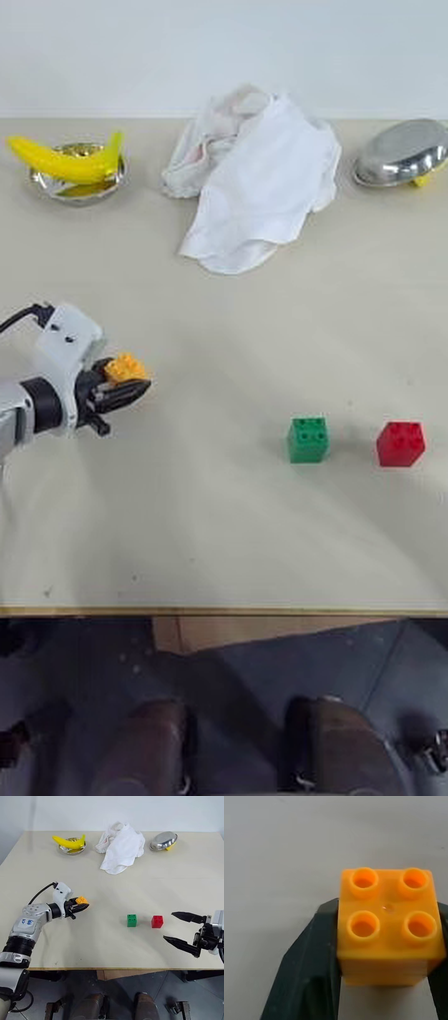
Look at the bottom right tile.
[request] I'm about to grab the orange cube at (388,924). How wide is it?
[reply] ~31 mm
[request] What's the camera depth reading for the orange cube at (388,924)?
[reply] ~72 mm
